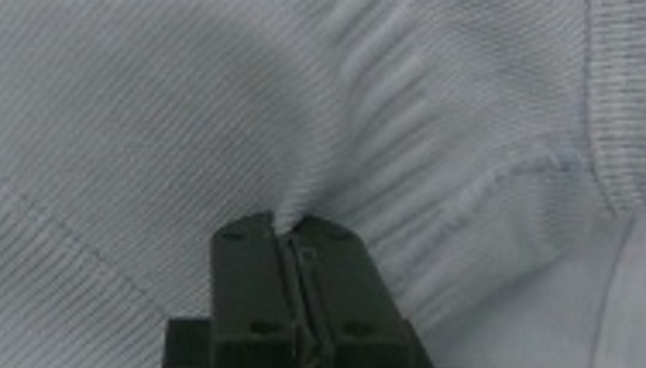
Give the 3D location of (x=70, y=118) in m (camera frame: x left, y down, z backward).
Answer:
(0.034, -0.009, -0.099)

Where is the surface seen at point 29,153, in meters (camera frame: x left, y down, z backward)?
(0.040, -0.004, -0.098)

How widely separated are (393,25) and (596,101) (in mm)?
37

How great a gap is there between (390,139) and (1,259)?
0.200 ft

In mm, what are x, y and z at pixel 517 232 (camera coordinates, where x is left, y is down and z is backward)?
(-32, 8, -132)

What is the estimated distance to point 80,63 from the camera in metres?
0.097

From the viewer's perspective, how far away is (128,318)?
0.109 m

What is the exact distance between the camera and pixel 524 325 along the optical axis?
0.457 ft

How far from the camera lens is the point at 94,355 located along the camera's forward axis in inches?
4.29

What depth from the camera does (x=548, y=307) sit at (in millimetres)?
141

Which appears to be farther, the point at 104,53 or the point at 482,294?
the point at 482,294

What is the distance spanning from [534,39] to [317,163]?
3.9 cm

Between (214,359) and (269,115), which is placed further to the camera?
(269,115)

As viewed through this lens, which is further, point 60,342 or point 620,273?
point 620,273

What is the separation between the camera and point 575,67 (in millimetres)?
125

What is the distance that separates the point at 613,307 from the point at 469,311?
26 millimetres

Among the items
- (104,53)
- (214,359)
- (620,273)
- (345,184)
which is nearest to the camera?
(214,359)

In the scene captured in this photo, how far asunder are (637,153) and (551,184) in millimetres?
14

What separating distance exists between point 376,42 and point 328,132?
1.4cm

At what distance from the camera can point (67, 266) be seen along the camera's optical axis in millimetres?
104

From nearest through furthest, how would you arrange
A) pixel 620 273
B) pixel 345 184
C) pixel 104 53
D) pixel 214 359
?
1. pixel 214 359
2. pixel 104 53
3. pixel 345 184
4. pixel 620 273

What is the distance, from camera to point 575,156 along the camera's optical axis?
0.130 metres

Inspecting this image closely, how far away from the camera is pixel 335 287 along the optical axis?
8.7 centimetres
